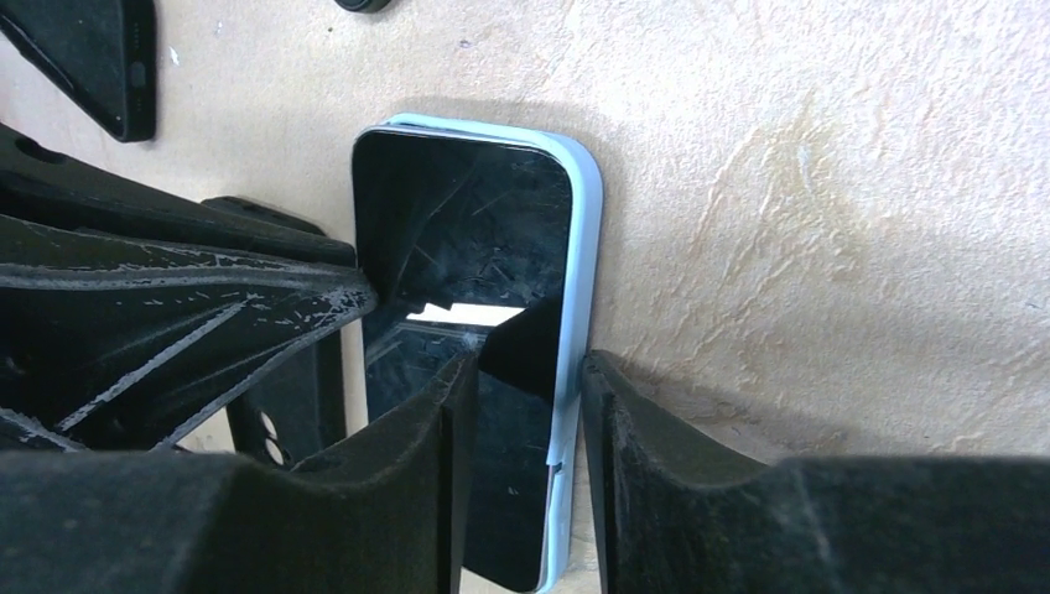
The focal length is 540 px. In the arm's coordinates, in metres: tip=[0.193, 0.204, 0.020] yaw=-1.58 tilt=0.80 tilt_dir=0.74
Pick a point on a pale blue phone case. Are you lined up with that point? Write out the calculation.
Pale blue phone case: at (582, 246)
Going straight down, the gripper lands at: (529, 360)
Gap right in the image ≈ 0.016 m
Gap up in the image ≈ 0.034 m
Image right, in the arm's axes = (cos(yaw), sin(yaw)) = (cos(-1.58), sin(-1.58)) = (-0.009, -1.000)
Image up, in the arm's axes = (-sin(yaw), cos(yaw)) = (1.000, -0.009)
Move = gap right × image right + gap up × image up = 0.016 × (-0.009, -1.000) + 0.034 × (1.000, -0.009) = (0.034, -0.016) m
Goal = tip + move = (0.193, 0.204) + (0.034, -0.016) = (0.227, 0.188) m
Distance to move = √(0.034² + (-0.016)²) = 0.038 m
Lined up (within 0.02 m)? 0.038 ≥ 0.02, so no
